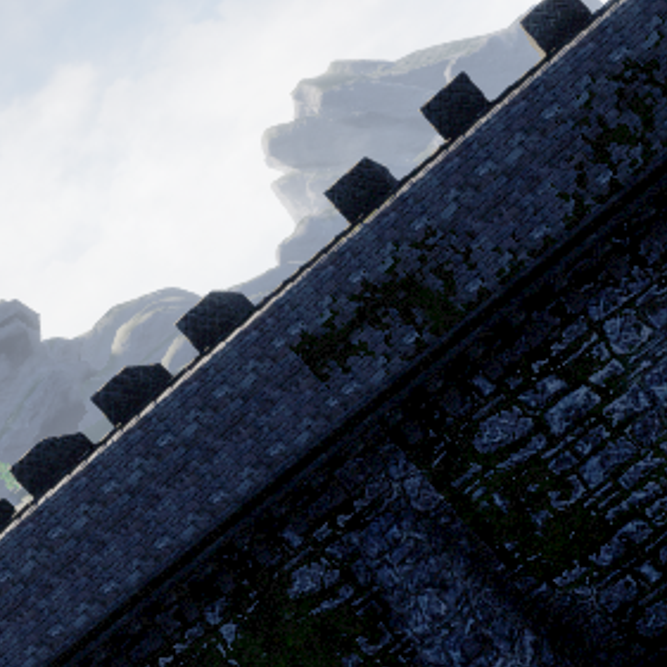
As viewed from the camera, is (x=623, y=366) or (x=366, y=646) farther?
(x=366, y=646)

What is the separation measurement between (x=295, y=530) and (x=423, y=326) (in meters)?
5.01

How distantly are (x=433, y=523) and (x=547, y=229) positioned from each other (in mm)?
6275

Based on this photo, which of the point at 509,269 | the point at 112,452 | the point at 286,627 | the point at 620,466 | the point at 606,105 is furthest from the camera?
the point at 286,627

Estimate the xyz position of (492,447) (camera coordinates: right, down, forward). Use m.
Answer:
(3.15, 2.11, 14.94)

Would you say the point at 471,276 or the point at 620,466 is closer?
the point at 471,276

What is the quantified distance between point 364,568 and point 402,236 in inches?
273

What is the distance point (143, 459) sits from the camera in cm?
1579

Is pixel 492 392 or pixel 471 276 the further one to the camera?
pixel 492 392

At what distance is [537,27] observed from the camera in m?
15.7

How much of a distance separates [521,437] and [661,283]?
3975mm

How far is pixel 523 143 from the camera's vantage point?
41.1 ft

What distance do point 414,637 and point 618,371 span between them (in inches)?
251

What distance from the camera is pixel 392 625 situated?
16529mm

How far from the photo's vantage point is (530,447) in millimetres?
14797

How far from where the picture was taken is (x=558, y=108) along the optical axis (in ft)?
40.1

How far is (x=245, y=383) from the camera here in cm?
1490

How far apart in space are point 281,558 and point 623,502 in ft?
22.5

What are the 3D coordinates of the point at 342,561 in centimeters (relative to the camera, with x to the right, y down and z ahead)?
(34, 439, 1629)

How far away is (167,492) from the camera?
15.9 m

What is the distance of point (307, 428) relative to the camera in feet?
49.1

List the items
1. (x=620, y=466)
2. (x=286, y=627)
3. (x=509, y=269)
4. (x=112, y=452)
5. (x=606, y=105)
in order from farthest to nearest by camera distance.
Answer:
(x=286, y=627) → (x=112, y=452) → (x=620, y=466) → (x=509, y=269) → (x=606, y=105)

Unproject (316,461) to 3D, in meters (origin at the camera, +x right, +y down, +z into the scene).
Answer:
(-0.20, 2.31, 15.25)
